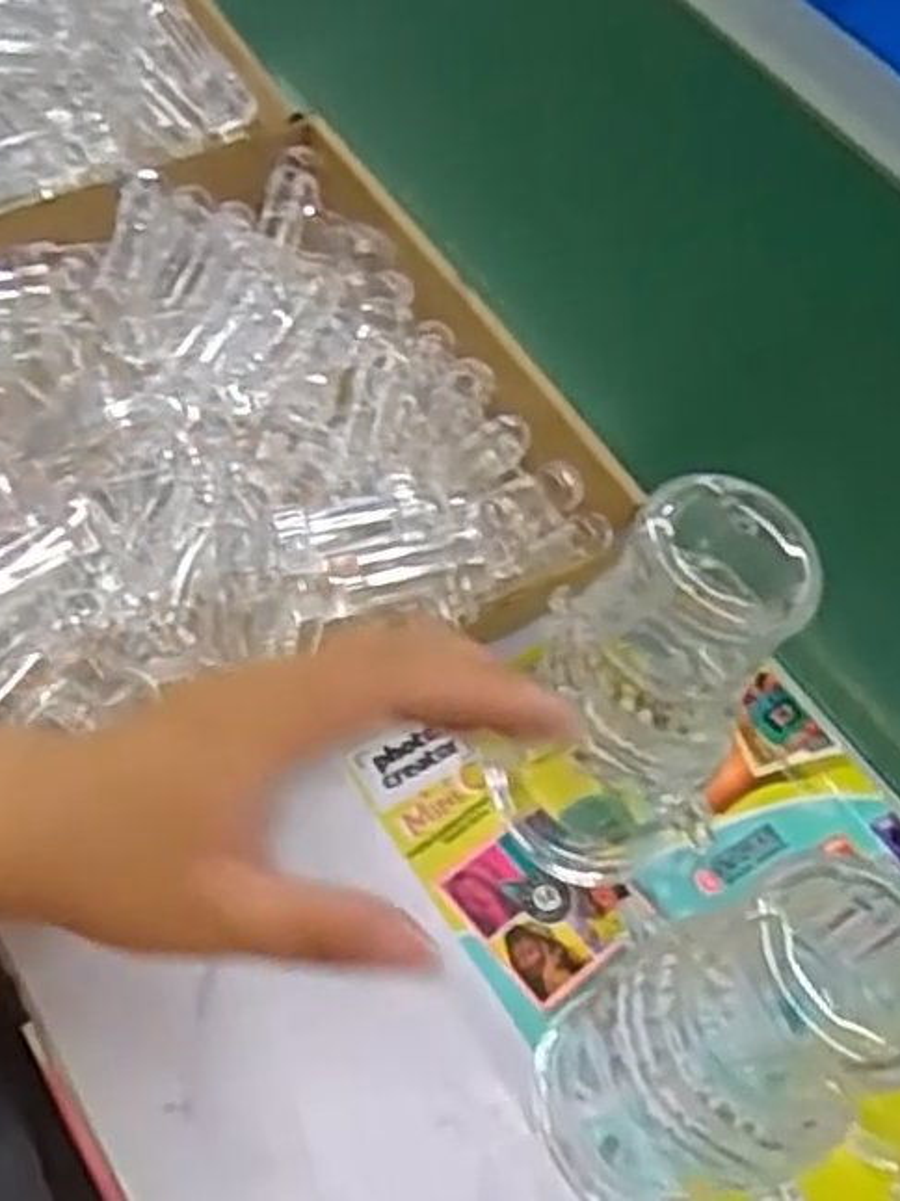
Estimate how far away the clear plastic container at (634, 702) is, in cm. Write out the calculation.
Endpoints: (753, 483), (538, 869)
Physical size ~ 15.0 cm
Size in the image = sqrt((753 - 538)**2 + (869 - 483)**2) = 442 px
Focal length ~ 1240 px
Distance = focal length * physical size / size in the image = 1240 * 15.0 / 442 = 42.1 cm
